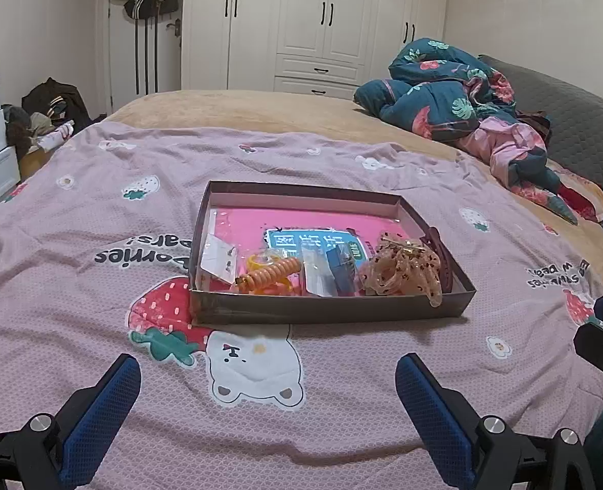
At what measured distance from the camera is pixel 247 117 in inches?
38.77

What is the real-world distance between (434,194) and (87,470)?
66.1 cm

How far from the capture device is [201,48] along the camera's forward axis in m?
2.158

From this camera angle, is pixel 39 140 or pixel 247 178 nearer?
pixel 247 178

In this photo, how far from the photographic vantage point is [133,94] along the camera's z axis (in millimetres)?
2706

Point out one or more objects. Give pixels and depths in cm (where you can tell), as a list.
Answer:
- small clear packet (222, 259)
- sheer spotted scrunchie (400, 269): 29.0 cm
- dark red hair clip (443, 259): 35.9 cm
- orange coil hair tie (269, 274)
- pink strawberry-print bedspread (63, 304): 23.6 cm
- blue card (343, 270): 31.1 cm

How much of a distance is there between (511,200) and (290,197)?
24.00 inches

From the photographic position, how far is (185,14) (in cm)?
194.1

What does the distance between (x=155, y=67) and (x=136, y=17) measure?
62.7cm

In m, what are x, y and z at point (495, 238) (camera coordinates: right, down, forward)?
(0.353, -0.020, 0.495)

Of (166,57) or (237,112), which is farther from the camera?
(166,57)

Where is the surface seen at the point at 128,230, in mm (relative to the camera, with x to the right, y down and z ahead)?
(-211, -21, 345)

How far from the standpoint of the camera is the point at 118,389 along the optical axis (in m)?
0.080

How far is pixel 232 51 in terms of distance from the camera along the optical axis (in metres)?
2.233

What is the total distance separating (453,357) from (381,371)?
8.7cm

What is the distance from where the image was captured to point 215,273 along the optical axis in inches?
11.76

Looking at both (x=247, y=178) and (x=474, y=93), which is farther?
(x=474, y=93)

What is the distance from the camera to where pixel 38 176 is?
43.4 centimetres
